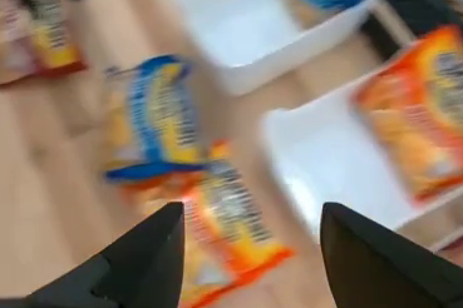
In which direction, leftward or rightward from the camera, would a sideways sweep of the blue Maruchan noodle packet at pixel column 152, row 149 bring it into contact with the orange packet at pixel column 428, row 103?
rightward
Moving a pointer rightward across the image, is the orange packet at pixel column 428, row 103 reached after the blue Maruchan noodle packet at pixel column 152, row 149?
yes
